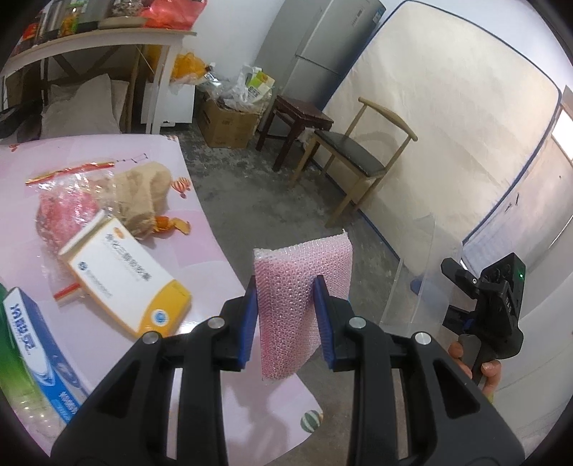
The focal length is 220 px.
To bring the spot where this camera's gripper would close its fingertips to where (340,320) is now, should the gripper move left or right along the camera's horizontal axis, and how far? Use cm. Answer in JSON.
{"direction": "right", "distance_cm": 2.2}

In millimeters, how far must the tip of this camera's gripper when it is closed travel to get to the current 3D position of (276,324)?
24

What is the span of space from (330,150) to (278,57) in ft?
3.484

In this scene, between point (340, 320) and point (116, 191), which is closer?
point (340, 320)

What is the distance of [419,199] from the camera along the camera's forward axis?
3.946ft

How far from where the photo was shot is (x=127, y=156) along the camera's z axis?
32.4 cm

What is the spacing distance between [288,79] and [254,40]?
0.669 metres

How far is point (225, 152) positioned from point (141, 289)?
4.377ft

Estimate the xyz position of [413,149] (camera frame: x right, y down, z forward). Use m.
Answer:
(0.804, -0.507, 1.176)

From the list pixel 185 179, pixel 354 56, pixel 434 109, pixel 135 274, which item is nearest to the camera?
pixel 135 274

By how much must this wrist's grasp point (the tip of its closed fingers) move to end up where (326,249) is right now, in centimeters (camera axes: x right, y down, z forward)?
(2.4, -2.2, 0.6)

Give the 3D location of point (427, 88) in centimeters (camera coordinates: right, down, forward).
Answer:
(91.9, -91.9, 100.8)

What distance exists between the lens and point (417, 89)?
3.494 ft

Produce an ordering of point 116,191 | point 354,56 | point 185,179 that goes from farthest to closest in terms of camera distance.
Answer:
point 354,56, point 185,179, point 116,191

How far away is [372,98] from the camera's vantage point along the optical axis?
1.309m

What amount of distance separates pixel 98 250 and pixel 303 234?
1.020 metres

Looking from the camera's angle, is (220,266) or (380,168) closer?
(220,266)

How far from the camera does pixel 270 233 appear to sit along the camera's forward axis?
1034mm

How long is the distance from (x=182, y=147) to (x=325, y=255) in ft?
4.478

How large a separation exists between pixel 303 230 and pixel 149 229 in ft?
3.119

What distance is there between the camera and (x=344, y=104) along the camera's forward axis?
4.866ft

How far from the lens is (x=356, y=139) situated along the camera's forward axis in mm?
1464

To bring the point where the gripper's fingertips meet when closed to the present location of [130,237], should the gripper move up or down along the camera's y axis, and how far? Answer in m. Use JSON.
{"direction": "up", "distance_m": 0.026}

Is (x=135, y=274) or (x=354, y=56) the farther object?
(x=354, y=56)

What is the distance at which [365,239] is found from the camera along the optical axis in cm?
134.0

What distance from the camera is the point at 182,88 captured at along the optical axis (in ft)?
3.761

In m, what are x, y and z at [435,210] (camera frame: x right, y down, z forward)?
(0.910, -0.112, 1.134)
